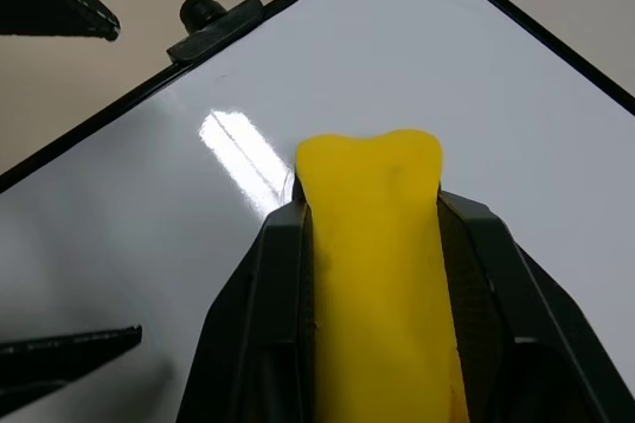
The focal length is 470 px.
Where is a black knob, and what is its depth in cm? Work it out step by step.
Location: (199, 11)
Opposite edges: (181, 22), (214, 1)
Size in the image = √((214 − 181)² + (22 − 1)²) = 39 px
True size ≈ 1.2 cm
Depth = focal length × true size / size in the image = 470 × 1.2 / 39 = 14.5 cm
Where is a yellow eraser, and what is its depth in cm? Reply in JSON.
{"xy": [389, 370], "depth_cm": 8.2}
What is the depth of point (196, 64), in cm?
13.6
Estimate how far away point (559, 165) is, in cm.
12.0
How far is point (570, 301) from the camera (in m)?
0.068
